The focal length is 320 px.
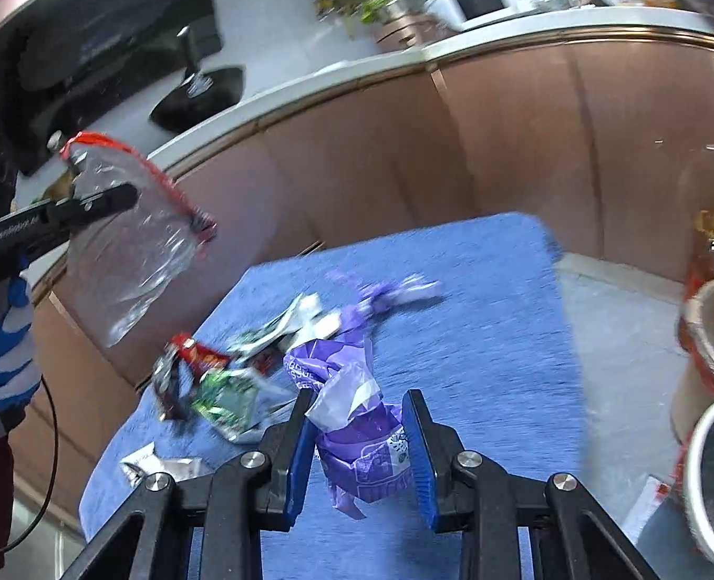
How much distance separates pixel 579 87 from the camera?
522 mm

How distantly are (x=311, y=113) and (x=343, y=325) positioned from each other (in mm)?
574

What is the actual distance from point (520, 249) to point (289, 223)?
20.32 inches

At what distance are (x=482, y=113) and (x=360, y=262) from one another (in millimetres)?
683

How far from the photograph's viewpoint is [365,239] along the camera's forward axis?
84.1 centimetres

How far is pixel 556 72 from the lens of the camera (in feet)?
1.780

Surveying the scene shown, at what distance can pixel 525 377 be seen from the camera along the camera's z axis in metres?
0.216

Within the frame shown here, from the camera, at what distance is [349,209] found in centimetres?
79.1

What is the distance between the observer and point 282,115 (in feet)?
2.090

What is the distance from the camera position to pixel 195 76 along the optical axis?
613 mm

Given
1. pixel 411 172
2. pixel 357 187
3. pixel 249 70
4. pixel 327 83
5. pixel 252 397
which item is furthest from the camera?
pixel 249 70

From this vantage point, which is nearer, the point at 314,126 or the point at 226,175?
the point at 226,175

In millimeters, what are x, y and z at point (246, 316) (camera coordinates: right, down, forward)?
(-183, 42, 513)

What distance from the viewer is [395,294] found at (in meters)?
0.347

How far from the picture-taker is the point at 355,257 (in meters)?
0.507

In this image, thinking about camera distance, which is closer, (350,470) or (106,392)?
(350,470)

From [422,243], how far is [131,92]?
1.180 meters

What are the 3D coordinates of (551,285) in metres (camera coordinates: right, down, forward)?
(0.193, -0.008, 0.280)

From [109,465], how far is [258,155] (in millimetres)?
653

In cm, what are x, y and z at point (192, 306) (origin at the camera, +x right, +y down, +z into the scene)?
(-35.4, 2.9, 63.3)

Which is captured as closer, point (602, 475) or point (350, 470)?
point (350, 470)

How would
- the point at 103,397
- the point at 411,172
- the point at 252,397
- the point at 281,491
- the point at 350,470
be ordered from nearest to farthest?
1. the point at 281,491
2. the point at 350,470
3. the point at 252,397
4. the point at 103,397
5. the point at 411,172

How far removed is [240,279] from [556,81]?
2.935 feet
